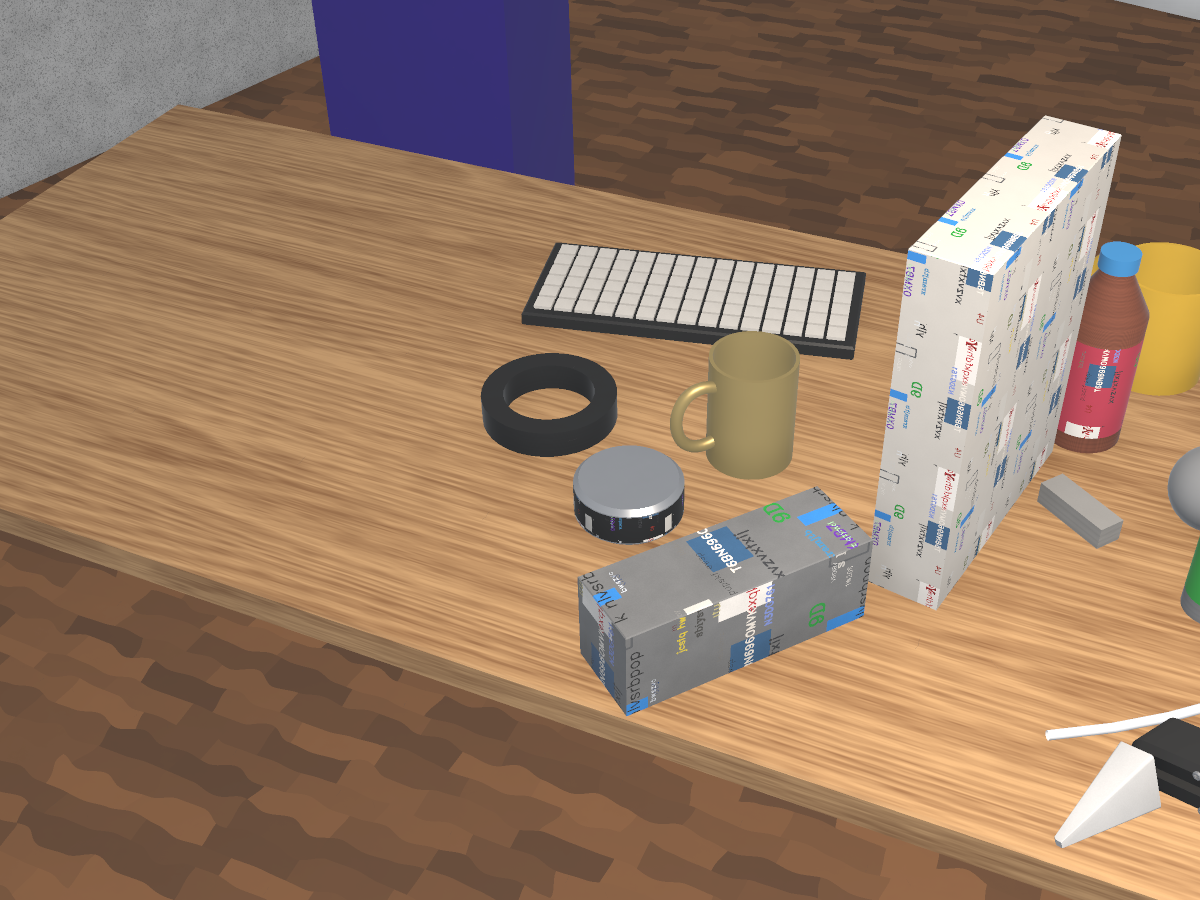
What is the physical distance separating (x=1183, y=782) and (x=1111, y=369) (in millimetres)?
440

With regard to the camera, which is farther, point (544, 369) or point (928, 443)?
point (544, 369)

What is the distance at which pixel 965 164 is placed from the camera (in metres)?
3.096

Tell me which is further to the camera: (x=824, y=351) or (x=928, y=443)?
(x=824, y=351)

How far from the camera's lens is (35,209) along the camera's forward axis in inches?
60.49

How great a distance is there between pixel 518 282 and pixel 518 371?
183 mm

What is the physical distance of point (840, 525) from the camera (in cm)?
101.2

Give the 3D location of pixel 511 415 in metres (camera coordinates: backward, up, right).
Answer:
(-1.200, 0.028, -0.072)

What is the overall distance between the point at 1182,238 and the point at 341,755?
191.8cm

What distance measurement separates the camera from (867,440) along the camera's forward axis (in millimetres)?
1205

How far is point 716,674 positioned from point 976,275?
1.043ft

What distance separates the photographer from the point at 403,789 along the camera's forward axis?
1.835 metres

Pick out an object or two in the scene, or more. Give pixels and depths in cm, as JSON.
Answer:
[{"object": "box", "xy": [722, 598], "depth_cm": 95.8}, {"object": "bottle", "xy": [1105, 353], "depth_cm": 112.6}]

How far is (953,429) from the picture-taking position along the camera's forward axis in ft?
3.130

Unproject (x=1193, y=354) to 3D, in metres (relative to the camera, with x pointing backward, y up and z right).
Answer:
(-1.223, 0.079, 0.493)

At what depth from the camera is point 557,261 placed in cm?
140.2

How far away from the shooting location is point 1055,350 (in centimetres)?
107.4

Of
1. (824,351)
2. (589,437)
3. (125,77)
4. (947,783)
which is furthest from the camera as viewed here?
(125,77)
